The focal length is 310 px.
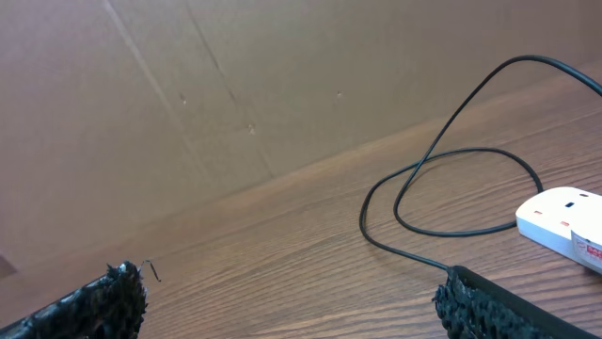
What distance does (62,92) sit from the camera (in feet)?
2.079

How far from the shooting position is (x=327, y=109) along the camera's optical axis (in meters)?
0.600

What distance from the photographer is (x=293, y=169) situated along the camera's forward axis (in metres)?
0.657

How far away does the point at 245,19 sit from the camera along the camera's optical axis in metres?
0.547

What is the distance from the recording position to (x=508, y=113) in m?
0.486

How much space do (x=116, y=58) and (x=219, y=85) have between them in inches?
8.29

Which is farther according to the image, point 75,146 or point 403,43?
point 75,146

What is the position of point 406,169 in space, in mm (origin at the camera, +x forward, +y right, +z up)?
(473, 168, -1)

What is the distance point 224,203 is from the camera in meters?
0.660

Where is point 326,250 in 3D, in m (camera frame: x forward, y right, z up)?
(0.391, 0.037, -0.106)

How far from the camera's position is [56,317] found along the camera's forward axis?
6.1 cm

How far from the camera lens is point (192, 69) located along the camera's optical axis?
592 millimetres

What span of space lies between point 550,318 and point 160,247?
0.650 meters

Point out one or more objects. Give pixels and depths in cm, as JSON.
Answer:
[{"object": "charger", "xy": [451, 232], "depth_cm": 33.2}, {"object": "socket", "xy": [560, 216], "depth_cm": 26.4}]

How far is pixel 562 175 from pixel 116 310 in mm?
424

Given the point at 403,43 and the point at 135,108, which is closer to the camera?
the point at 403,43

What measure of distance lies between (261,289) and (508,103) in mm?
499

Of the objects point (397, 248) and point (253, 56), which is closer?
point (397, 248)
